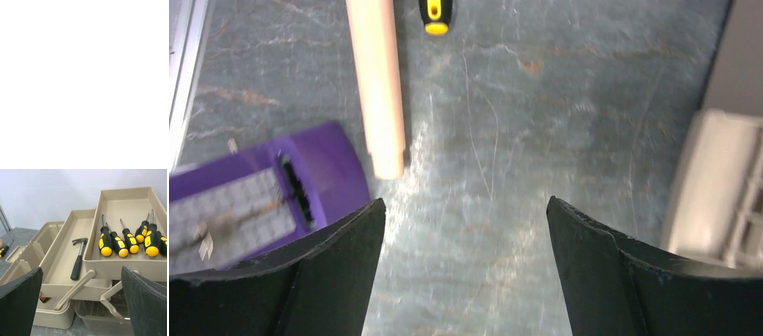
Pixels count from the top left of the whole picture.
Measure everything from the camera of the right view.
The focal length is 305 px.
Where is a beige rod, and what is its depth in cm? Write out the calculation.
Position in the image: (376, 84)
Edges: (358, 91), (400, 86)
Apparent span = √((400 - 358)² + (91 - 86)²) = 42 px
Real span ≈ 3.1 cm
Distance from the camera = focal length · real span / apparent span = 305 · 3.1 / 42 = 22.5 cm
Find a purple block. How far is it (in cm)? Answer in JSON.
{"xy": [246, 203], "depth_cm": 17.2}
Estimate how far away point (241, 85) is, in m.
0.256
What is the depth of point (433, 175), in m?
0.270
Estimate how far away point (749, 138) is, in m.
0.167
